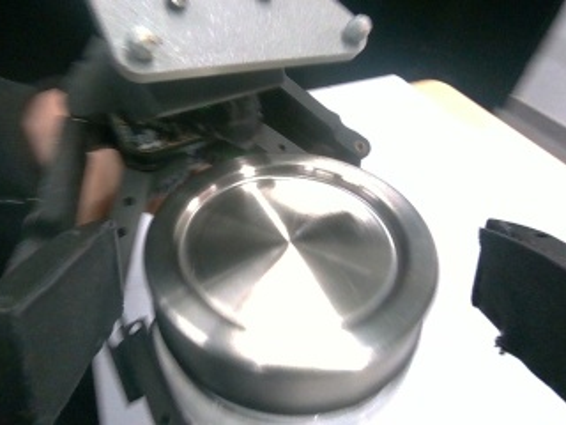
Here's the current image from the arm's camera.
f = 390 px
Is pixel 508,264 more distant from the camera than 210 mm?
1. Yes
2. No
2
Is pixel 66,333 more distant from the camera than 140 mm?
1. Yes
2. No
2
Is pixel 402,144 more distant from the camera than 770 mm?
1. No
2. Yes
1
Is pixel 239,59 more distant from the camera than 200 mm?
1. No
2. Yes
1
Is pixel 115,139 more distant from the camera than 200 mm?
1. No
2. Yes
1
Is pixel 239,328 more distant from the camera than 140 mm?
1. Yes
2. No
2
